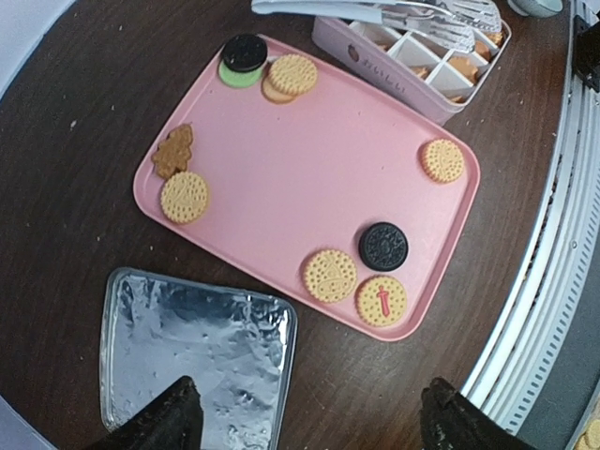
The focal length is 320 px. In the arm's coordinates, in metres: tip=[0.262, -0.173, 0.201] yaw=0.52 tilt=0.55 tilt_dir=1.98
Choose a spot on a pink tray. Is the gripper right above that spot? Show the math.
Pink tray: pixel (301, 173)
Where the gripper would land: (297, 317)
Error right in the picture ~ 0.001 m
Error up in the picture ~ 0.133 m
Picture right, in the arm's axes = (cos(yaw), sin(yaw)) = (cos(0.52), sin(0.52)) = (0.868, 0.497)
Picture up, in the arm's axes = (-sin(yaw), cos(yaw)) = (-0.497, 0.868)
Move = error right * picture right + error up * picture up = 0.001 * (0.868, 0.497) + 0.133 * (-0.497, 0.868) = (-0.065, 0.116) m
Target = tip + move = (0.262, -0.173) + (-0.065, 0.116) = (0.197, -0.057) m
Distance to move = sqrt((-0.065)**2 + 0.116**2) = 0.133 m
Lined up (within 0.02 m)? 0.133 >= 0.02, so no
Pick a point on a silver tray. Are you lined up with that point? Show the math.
Silver tray: pixel (170, 328)
Where the gripper would land: (297, 317)
Error right in the picture ~ -0.121 m
Error up in the picture ~ -0.015 m
Picture right, in the arm's axes = (cos(yaw), sin(yaw)) = (cos(0.52), sin(0.52)) = (0.868, 0.497)
Picture up, in the arm's axes = (-sin(yaw), cos(yaw)) = (-0.497, 0.868)
Move = error right * picture right + error up * picture up = -0.121 * (0.868, 0.497) + (-0.015) * (-0.497, 0.868) = (-0.098, -0.073) m
Target = tip + move = (0.262, -0.173) + (-0.098, -0.073) = (0.164, -0.246) m
Distance to move = sqrt((-0.098)**2 + (-0.073)**2) = 0.122 m
Lined up (within 0.02 m)? 0.122 >= 0.02, so no
